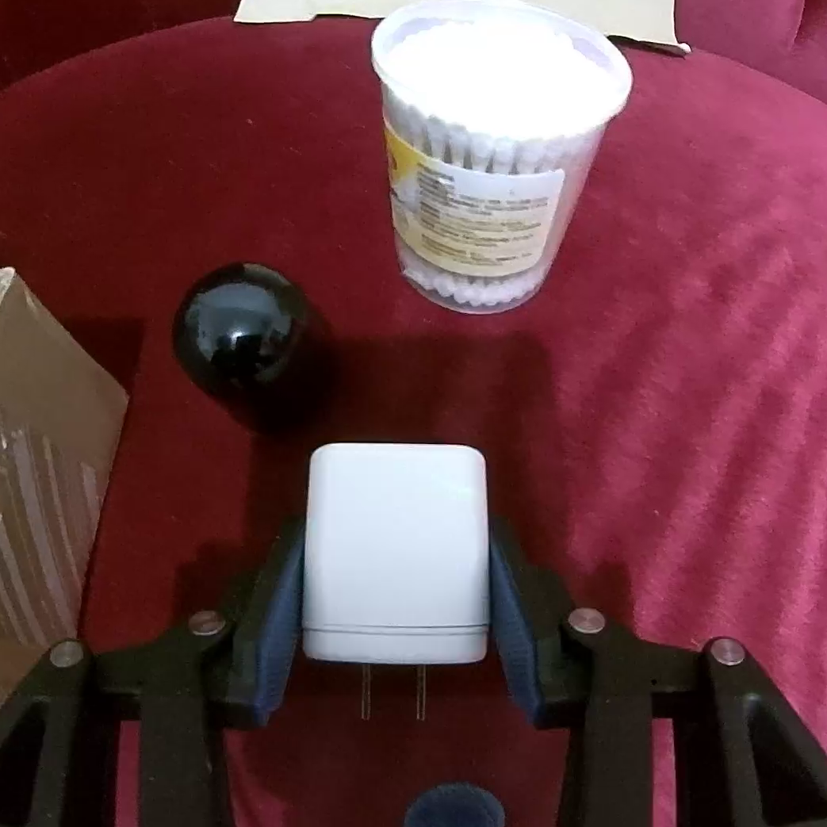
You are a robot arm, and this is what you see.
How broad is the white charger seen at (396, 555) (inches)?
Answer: approx. 1.6in
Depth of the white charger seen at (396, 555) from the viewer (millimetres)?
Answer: approx. 101mm
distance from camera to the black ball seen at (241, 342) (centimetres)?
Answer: approx. 11.2cm
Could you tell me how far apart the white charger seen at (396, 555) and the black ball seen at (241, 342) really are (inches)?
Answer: approx. 2.4in
